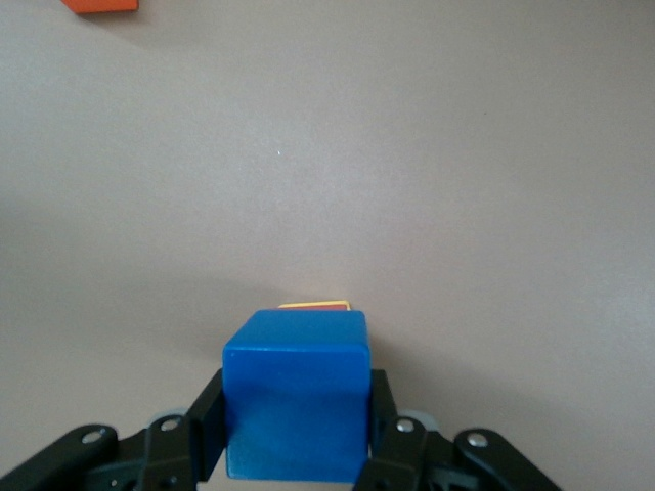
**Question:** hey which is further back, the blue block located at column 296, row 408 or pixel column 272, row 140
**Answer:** pixel column 272, row 140

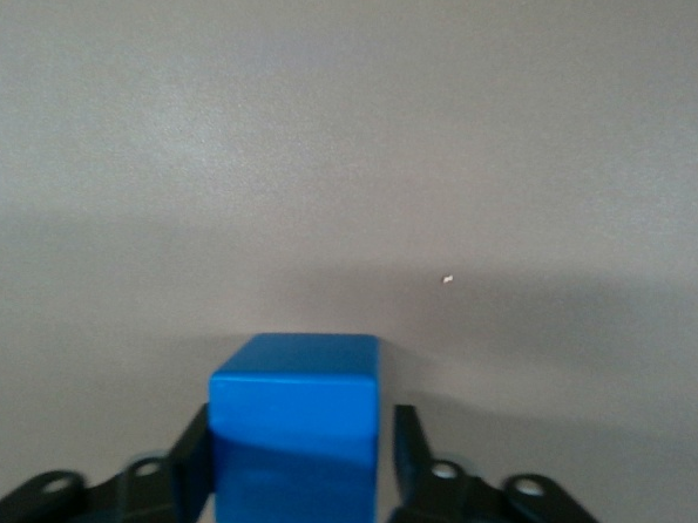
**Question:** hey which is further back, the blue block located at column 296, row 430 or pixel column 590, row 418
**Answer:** pixel column 590, row 418

